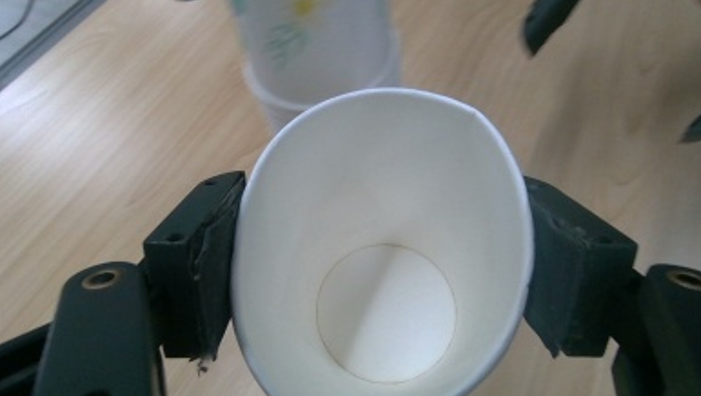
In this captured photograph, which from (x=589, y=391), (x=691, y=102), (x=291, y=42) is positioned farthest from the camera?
(x=691, y=102)

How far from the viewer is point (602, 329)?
0.241 ft

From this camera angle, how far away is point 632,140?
252mm

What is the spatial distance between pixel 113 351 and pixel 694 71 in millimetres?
364

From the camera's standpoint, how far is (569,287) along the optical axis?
0.07 meters

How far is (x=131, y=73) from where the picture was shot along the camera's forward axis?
348 mm

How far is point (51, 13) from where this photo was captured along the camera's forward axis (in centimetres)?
159.1

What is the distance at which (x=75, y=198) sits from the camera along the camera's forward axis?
28.5cm

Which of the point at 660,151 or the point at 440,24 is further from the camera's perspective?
the point at 440,24

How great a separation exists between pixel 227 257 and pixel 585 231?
0.07 metres

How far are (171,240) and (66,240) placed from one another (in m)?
0.26

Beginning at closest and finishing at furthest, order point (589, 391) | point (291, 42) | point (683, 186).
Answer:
point (291, 42), point (589, 391), point (683, 186)

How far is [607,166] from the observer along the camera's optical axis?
246 millimetres

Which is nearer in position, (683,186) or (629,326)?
(629,326)

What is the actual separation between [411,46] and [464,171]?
0.823 feet

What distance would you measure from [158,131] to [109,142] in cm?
4.0

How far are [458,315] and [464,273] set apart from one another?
0.047ft

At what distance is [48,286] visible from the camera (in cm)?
25.2

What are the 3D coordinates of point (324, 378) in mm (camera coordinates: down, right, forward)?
(44, -6, 95)

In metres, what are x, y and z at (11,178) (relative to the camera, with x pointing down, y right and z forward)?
(-0.015, -0.264, 0.302)

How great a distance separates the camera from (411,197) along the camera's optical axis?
116mm

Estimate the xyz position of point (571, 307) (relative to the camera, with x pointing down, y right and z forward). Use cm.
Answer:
(2.1, 4.1, 7.3)

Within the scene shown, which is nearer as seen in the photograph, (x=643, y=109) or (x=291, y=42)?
(x=291, y=42)
